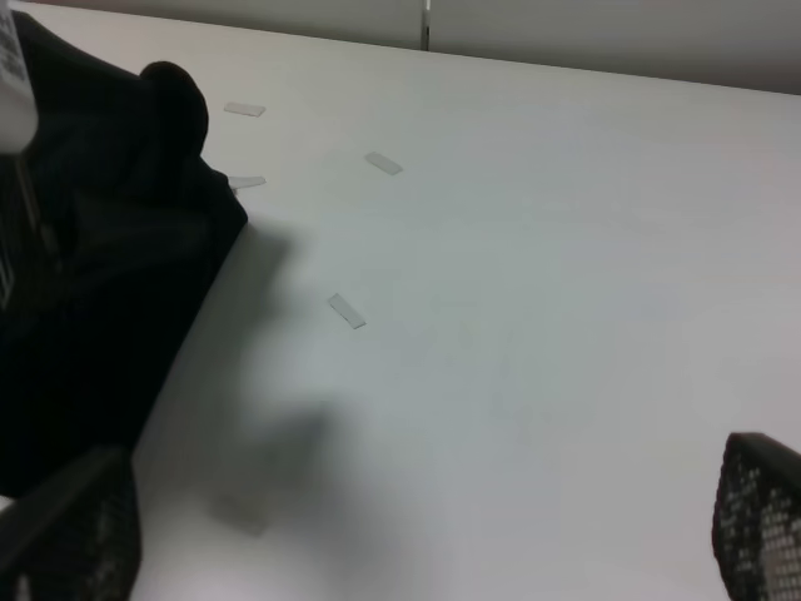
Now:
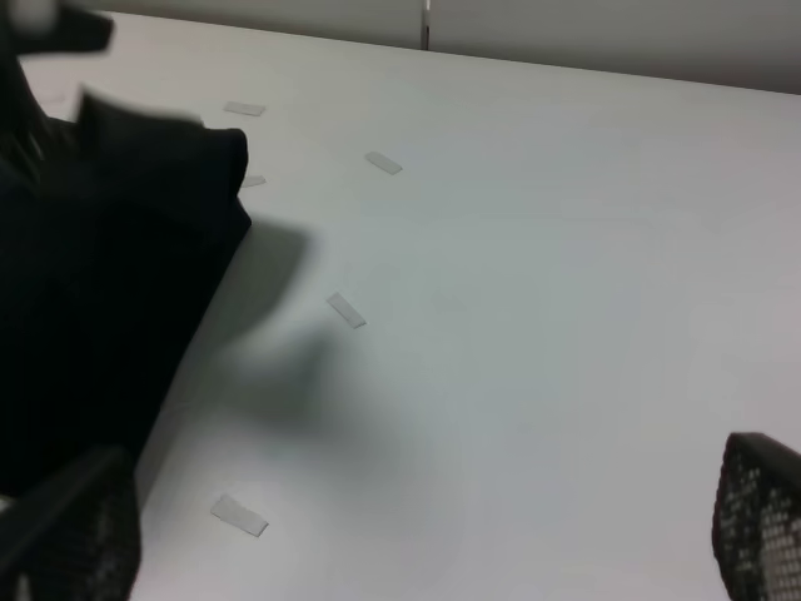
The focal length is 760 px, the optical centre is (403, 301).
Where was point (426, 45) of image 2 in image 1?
[426, 46]
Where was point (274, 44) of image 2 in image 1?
[274, 44]
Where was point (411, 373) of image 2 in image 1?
[408, 373]
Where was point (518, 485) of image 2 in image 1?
[516, 485]
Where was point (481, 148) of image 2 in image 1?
[480, 148]
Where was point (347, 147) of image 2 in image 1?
[346, 147]
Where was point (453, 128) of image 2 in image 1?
[452, 128]
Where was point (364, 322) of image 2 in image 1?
[364, 322]
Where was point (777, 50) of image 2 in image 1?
[778, 51]
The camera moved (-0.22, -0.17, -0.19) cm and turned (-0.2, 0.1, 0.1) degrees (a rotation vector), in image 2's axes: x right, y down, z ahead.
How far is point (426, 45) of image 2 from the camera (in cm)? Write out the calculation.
Match in image 1: (426, 46)
Lens distortion: small
Corrected for the turn = (426, 46) rotated by (0.2, -0.1, -0.1) degrees = (424, 43)
Shift in x = 424 - 426 = -2 px, too small to triangulate
Estimated depth: about 69.2 cm
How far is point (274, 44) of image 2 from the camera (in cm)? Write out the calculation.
Match in image 1: (274, 44)
Lens distortion: small
Corrected for the turn = (274, 44) rotated by (0.2, -0.1, -0.1) degrees = (272, 41)
Shift in y = 41 - 44 = -3 px, too small to triangulate
Estimated depth: about 67.7 cm
